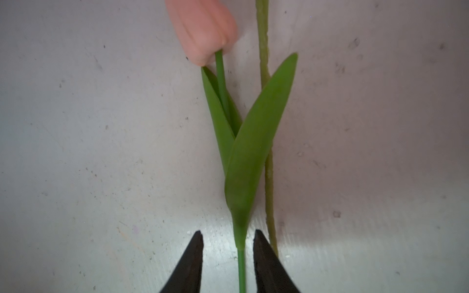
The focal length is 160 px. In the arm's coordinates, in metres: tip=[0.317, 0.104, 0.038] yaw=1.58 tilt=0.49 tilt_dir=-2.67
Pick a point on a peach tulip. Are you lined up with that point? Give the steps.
Peach tulip: at (204, 23)
Going straight down, the gripper lands at: (233, 225)
Error right in the image ≈ -0.013 m
Error up in the image ≈ 0.113 m
Image right, in the arm's axes = (cos(yaw), sin(yaw)) = (cos(1.58), sin(1.58)) = (-0.009, 1.000)
Image up, in the arm's axes = (-sin(yaw), cos(yaw)) = (-1.000, -0.009)
Move = error right × image right + error up × image up = -0.013 × (-0.009, 1.000) + 0.113 × (-1.000, -0.009) = (-0.113, -0.014) m
Target = tip + move = (0.317, 0.104) + (-0.113, -0.014) = (0.204, 0.090) m
Distance to move = √((-0.113)² + (-0.014)²) = 0.114 m
Lined up (within 0.02 m)? 0.114 ≥ 0.02, so no
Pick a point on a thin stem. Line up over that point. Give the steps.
Thin stem: at (220, 72)
Going straight down, the gripper lands at: (233, 225)
Error right in the image ≈ -0.007 m
Error up in the image ≈ 0.093 m
Image right, in the arm's axes = (cos(yaw), sin(yaw)) = (cos(1.58), sin(1.58)) = (-0.009, 1.000)
Image up, in the arm's axes = (-sin(yaw), cos(yaw)) = (-1.000, -0.009)
Move = error right × image right + error up × image up = -0.007 × (-0.009, 1.000) + 0.093 × (-1.000, -0.009) = (-0.093, -0.008) m
Target = tip + move = (0.317, 0.104) + (-0.093, -0.008) = (0.224, 0.096) m
Distance to move = √((-0.093)² + (-0.008)²) = 0.093 m
Already lined up (within 0.02 m)? 0.093 ≥ 0.02, so no
